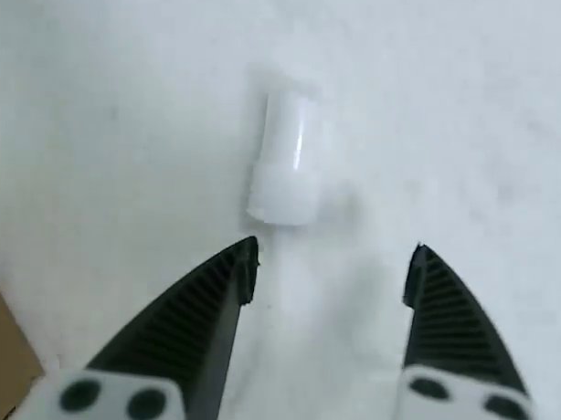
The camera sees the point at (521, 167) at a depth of 0.14 m.
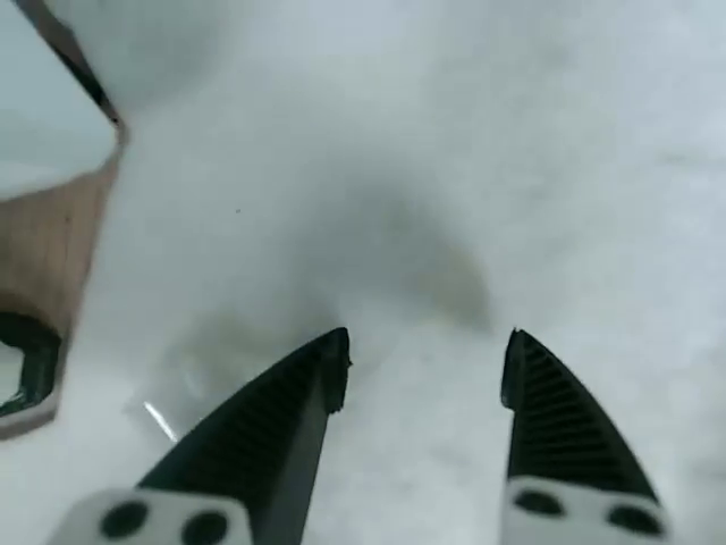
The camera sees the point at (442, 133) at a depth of 0.12 m.
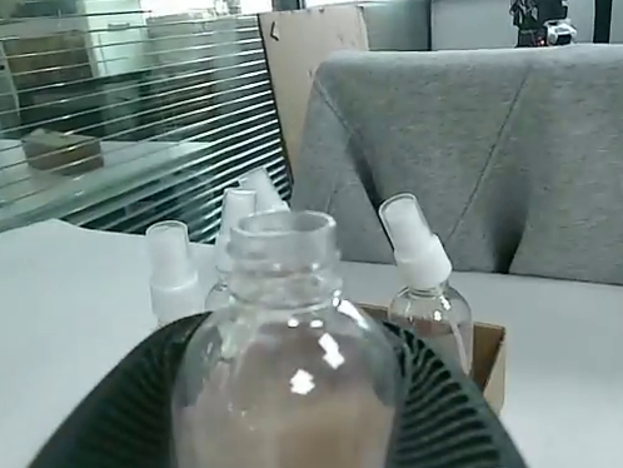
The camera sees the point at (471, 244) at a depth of 0.50 m.
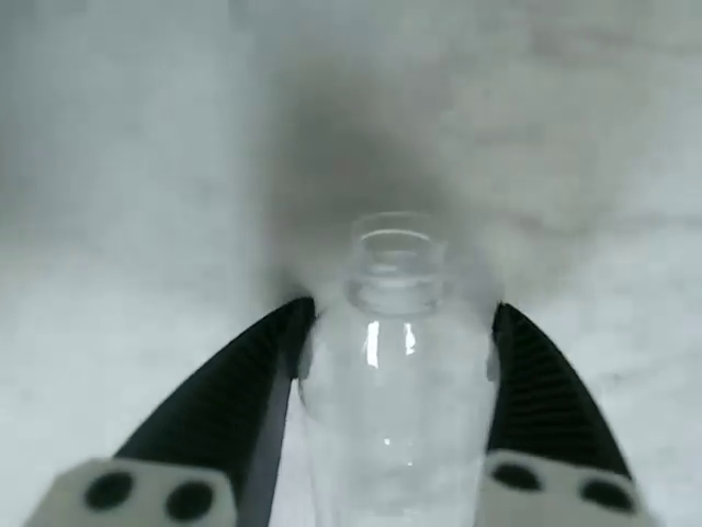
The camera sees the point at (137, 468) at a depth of 0.08 m.
